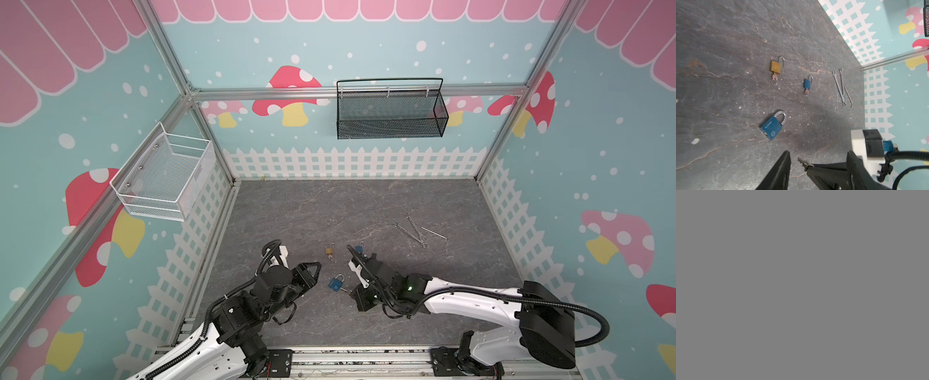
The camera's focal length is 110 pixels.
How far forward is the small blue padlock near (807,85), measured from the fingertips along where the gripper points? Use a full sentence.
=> The forward distance from the fingertips along the tool axis to the small blue padlock near (807,85) is 0.273m.
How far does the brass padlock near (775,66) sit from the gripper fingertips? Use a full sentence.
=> The gap from the gripper tips to the brass padlock near (775,66) is around 0.240m.
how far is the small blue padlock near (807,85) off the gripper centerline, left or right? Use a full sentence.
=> The left-right offset of the small blue padlock near (807,85) with respect to the end effector is 0.028m left.
